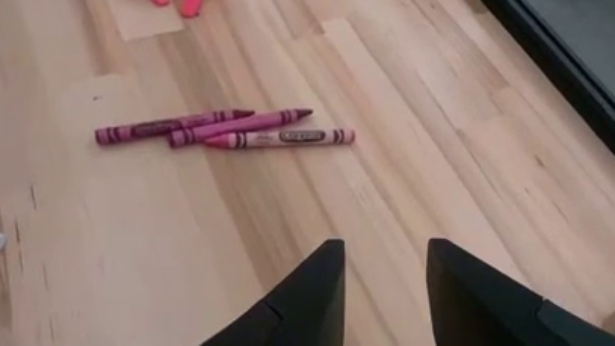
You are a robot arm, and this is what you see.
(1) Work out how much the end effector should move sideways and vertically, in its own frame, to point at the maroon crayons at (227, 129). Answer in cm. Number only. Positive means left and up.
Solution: [+8.2, -2.3]
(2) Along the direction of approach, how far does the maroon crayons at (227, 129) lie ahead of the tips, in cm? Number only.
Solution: 18.8
